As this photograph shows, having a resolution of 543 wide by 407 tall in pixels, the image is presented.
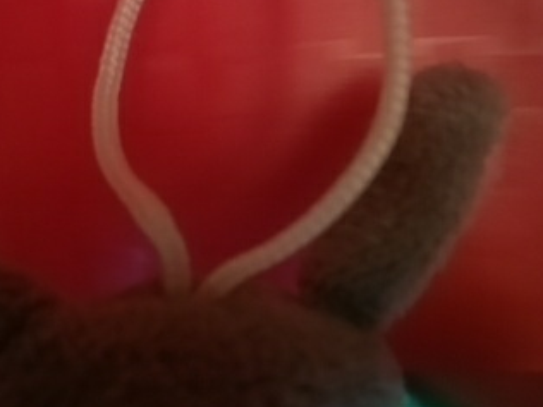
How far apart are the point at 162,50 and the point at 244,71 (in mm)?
13

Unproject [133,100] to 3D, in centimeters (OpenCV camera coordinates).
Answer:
(-2.1, -1.6, 8.6)

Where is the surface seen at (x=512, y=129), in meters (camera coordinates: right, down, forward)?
(0.037, -0.011, 0.092)

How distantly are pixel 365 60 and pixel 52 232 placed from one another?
56 millimetres

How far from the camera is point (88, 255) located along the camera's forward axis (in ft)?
0.30

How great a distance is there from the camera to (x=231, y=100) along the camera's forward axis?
8.8cm

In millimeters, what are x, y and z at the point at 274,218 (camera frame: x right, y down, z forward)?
(1, 2, 91)

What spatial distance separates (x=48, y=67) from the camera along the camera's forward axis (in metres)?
0.08

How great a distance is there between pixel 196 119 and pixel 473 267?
0.05 meters

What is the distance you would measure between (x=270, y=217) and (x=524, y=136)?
0.134 ft

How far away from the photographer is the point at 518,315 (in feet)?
0.32

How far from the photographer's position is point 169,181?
8.9cm

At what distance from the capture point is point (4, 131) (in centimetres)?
8.5

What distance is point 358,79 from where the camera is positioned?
3.51 inches

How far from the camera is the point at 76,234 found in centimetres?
8.9

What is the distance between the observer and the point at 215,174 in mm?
90
